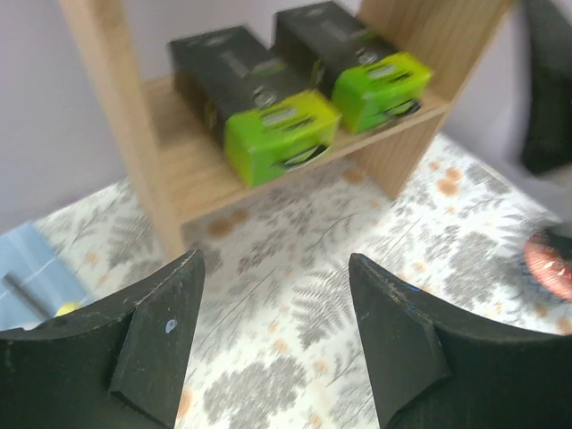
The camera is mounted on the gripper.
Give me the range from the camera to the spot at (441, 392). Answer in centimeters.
6.7 cm
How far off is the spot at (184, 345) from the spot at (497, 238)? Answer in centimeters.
63.4 cm
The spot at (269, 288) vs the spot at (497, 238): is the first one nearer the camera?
yes
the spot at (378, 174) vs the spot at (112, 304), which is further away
the spot at (378, 174)
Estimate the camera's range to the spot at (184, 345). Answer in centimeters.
12.2 cm
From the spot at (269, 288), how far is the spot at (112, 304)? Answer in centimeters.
43.4 cm
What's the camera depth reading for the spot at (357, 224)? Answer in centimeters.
59.1 cm
